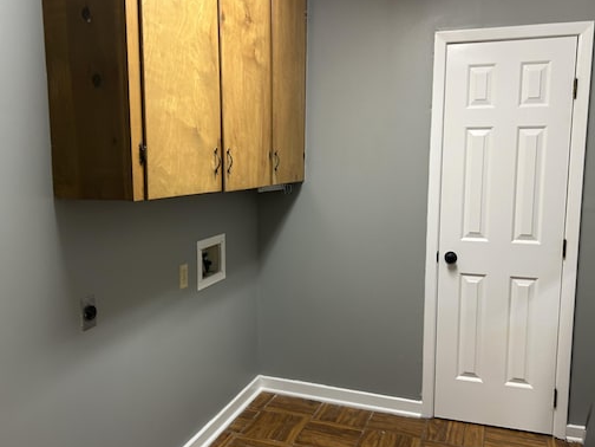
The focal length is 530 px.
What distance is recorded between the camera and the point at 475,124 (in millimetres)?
2723

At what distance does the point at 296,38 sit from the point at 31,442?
2.17 metres

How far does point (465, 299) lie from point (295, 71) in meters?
1.50

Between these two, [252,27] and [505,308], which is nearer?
[252,27]

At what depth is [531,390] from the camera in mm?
2800

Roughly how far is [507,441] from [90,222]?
7.52ft

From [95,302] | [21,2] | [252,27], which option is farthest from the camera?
[252,27]

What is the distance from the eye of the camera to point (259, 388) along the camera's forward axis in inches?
130

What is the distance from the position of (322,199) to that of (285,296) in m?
0.63

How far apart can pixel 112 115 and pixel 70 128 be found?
17 centimetres

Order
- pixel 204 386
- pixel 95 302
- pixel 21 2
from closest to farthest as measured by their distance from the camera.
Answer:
pixel 21 2
pixel 95 302
pixel 204 386

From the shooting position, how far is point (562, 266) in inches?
105

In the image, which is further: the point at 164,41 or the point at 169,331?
the point at 169,331

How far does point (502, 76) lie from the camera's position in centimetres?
265

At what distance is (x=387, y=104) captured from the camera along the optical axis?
9.36 feet

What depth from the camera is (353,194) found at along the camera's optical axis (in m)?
2.97

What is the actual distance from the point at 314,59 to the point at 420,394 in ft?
6.38

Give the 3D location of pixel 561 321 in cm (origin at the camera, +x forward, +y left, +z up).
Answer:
(270, -132, -49)

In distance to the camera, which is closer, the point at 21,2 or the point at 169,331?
the point at 21,2

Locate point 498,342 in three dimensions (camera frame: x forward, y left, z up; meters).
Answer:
(2.82, -1.06, -0.62)

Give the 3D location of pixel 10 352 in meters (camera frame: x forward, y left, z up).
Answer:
(1.52, 0.84, -0.38)

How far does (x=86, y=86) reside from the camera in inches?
61.4

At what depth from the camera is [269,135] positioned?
98.2 inches
